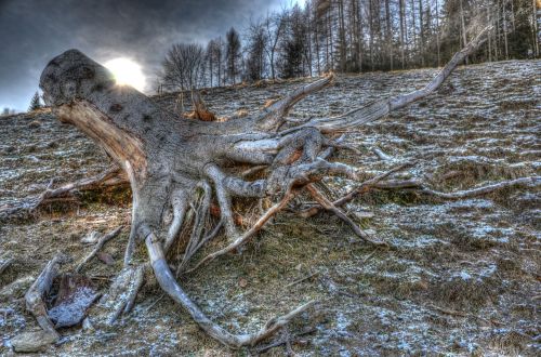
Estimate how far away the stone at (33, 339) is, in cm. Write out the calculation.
Edge pixels: (10, 344), (55, 339)
Actual size ≈ 35.9 cm
Apparent size = √((55 − 10)² + (344 − 339)²) = 45 px
Focal length ≈ 320 px
Distance = focal length × actual size ÷ apparent size = 320 × 35.9 ÷ 45 = 255.3 cm
